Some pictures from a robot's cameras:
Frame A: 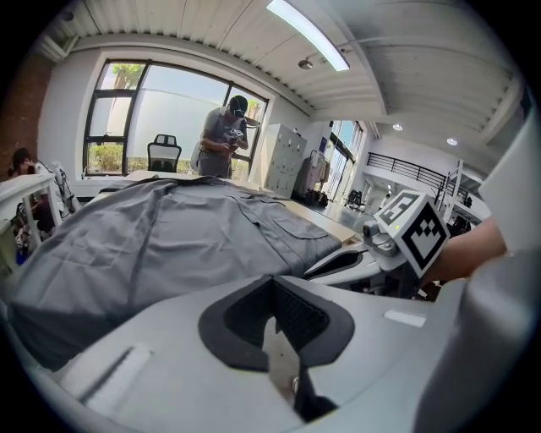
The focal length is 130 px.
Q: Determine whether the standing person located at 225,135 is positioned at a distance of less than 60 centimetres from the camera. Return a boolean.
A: false
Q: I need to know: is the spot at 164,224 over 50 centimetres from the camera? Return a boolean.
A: false
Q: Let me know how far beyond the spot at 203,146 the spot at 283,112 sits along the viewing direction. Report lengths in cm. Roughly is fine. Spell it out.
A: one hundred twenty-six centimetres
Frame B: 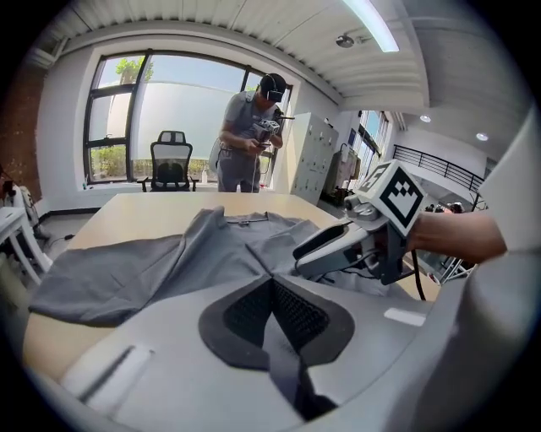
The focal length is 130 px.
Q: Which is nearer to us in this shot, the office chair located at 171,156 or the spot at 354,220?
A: the spot at 354,220
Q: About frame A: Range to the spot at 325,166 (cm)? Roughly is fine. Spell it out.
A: three hundred fifty-two centimetres
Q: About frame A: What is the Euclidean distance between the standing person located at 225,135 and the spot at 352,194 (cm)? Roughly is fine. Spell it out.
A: six hundred eighty-eight centimetres
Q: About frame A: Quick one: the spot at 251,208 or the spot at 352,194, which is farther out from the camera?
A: the spot at 352,194
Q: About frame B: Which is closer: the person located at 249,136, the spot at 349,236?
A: the spot at 349,236
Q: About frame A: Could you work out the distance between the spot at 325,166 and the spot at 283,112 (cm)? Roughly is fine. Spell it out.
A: one hundred ninety-three centimetres
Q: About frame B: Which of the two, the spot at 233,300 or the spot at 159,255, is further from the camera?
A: the spot at 159,255
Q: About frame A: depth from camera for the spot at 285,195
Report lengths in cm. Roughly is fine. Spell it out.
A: two hundred ninety-seven centimetres
